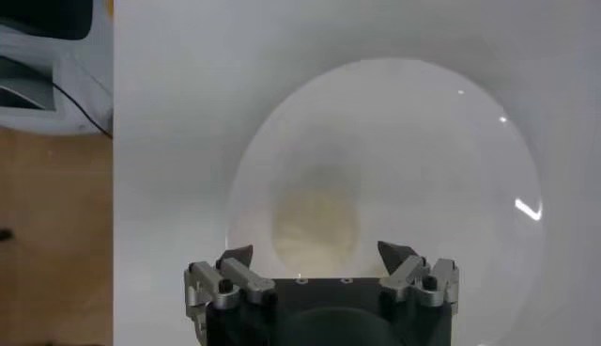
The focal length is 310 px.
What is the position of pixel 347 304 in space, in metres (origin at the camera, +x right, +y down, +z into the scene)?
(0.021, 0.059, 0.145)

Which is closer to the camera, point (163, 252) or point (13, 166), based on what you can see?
point (163, 252)

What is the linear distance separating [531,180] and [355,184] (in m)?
0.176

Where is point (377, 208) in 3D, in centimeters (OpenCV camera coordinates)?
(7.4, 2.9, 30.4)

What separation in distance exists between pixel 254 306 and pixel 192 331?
0.615ft

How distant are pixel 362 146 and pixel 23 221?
1.153 meters

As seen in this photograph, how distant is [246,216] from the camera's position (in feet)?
0.922

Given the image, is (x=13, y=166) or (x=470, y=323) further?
(x=13, y=166)

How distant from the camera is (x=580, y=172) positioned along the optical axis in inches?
13.25

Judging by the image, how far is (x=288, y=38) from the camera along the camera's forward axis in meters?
0.288

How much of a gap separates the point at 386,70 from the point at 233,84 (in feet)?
0.460

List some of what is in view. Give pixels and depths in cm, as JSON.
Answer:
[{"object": "pale cream-white round baozi", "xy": [316, 226], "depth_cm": 29.7}]

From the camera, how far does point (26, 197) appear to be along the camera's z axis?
0.954 meters

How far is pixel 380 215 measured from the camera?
305 mm

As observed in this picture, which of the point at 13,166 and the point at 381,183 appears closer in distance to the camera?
the point at 381,183

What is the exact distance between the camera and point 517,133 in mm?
293

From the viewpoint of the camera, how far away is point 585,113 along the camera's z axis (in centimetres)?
33.2

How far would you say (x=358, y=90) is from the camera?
0.280m
